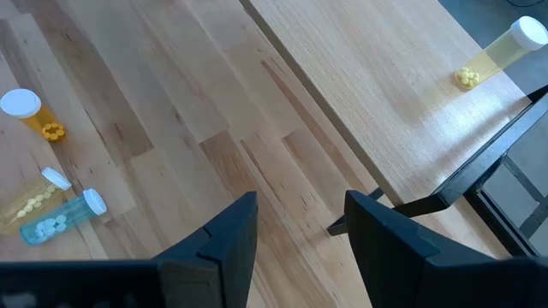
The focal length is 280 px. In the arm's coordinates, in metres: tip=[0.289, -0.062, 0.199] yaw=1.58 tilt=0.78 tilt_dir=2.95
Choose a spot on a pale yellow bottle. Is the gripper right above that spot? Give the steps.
Pale yellow bottle: pixel (38, 198)
Where the gripper would land: (250, 246)
Gap right in the image ≈ -0.211 m
Gap up in the image ≈ 0.039 m
Image right, in the arm's axes = (cos(yaw), sin(yaw)) = (cos(1.58), sin(1.58)) = (-0.009, 1.000)
Image up, in the arm's axes = (-sin(yaw), cos(yaw)) = (-1.000, -0.009)
Move = gap right × image right + gap up × image up = -0.211 × (-0.009, 1.000) + 0.039 × (-1.000, -0.009) = (-0.037, -0.211) m
Goal = tip + move = (0.289, -0.062) + (-0.037, -0.211) = (0.252, -0.273) m
Length of the move = √((-0.037)² + (-0.211)²) = 0.214 m
Lined up (within 0.02 m)? 0.214 ≥ 0.02, so no
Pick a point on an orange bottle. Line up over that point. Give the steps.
Orange bottle: pixel (21, 105)
Where the gripper would land: (250, 246)
Gap right in the image ≈ -0.211 m
Gap up in the image ≈ 0.105 m
Image right, in the arm's axes = (cos(yaw), sin(yaw)) = (cos(1.58), sin(1.58)) = (-0.009, 1.000)
Image up, in the arm's axes = (-sin(yaw), cos(yaw)) = (-1.000, -0.009)
Move = gap right × image right + gap up × image up = -0.211 × (-0.009, 1.000) + 0.105 × (-1.000, -0.009) = (-0.103, -0.212) m
Goal = tip + move = (0.289, -0.062) + (-0.103, -0.212) = (0.186, -0.274) m
Length of the move = √((-0.103)² + (-0.212)²) = 0.236 m
Lined up to begin with (within 0.02 m)? 0.236 ≥ 0.02, so no
